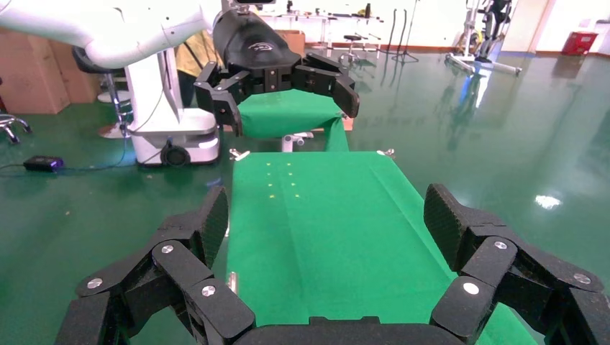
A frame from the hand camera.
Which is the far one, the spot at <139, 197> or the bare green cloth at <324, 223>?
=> spot at <139, 197>
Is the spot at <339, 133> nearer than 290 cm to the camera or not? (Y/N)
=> Y
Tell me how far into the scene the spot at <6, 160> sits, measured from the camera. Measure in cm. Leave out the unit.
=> 211.5
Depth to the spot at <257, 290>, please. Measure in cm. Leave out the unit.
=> 66.2
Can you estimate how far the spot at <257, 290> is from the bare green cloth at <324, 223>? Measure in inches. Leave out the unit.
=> 10.6
